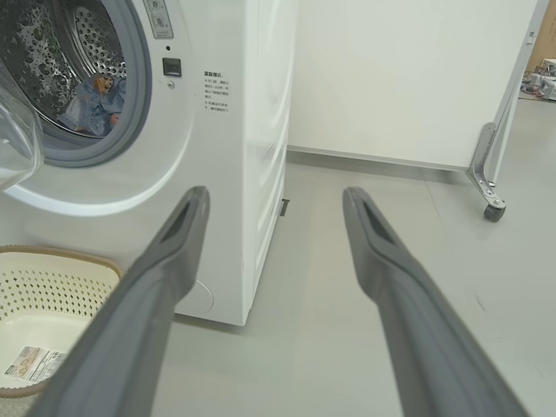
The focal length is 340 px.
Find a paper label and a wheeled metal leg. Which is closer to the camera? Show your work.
Paper label: at (35, 363), depth ~ 53.5 cm
Wheeled metal leg: at (493, 212), depth ~ 93.3 cm
Depths: 53.5 < 93.3
Answer: paper label
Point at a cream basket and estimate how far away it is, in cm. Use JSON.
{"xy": [54, 283], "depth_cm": 59.2}
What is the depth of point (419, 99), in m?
0.975
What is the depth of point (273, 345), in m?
0.603
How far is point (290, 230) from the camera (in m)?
0.896
